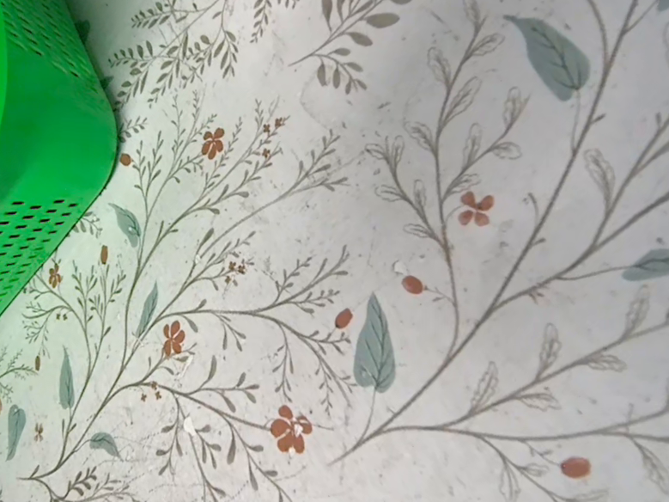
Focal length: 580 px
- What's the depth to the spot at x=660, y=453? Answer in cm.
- The camera is 17.8 cm from the spot at x=660, y=453.
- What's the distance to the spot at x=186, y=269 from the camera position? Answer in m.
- I'd say 0.282 m.
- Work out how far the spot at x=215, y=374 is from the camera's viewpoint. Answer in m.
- Looks like 0.266 m.
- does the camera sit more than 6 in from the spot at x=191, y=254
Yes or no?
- yes
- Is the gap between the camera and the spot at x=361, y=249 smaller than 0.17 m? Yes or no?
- no
